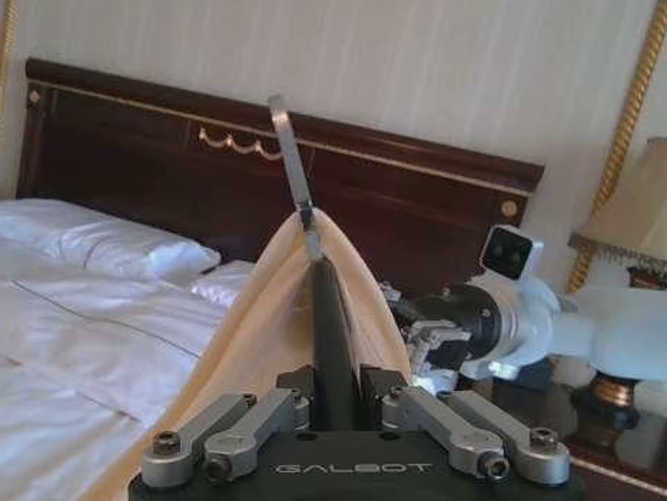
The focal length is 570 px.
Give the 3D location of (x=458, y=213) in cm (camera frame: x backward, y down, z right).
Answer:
(-179.7, -11.5, 39.3)

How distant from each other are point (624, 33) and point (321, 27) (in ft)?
3.029

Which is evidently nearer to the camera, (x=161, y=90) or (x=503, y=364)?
(x=503, y=364)

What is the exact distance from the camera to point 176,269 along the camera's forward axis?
181.2 cm

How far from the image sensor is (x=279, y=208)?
1956 millimetres

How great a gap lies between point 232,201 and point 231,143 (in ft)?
0.661

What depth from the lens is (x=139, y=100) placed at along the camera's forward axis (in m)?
2.050

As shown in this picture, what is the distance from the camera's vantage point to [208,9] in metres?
2.001

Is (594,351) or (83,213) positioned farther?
(83,213)

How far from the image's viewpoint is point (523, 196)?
1.740 metres

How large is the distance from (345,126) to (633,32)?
0.881 meters

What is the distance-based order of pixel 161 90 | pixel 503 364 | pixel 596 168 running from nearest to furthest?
pixel 503 364 → pixel 596 168 → pixel 161 90

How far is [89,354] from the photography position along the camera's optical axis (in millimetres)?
1017

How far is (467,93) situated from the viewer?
180.1 cm

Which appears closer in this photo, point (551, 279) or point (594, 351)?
point (594, 351)

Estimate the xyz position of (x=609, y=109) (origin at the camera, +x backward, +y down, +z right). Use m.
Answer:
(-1.703, -0.417, 0.814)

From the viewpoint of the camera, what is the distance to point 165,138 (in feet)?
6.705

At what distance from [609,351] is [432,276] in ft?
4.180

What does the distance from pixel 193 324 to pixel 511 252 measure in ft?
2.805

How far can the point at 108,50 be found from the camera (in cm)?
212.8

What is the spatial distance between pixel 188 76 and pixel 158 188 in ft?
1.395

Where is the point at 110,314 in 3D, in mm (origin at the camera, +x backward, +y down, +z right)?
(-1175, 136, -474)

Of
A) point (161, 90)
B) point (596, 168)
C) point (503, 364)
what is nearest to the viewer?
point (503, 364)
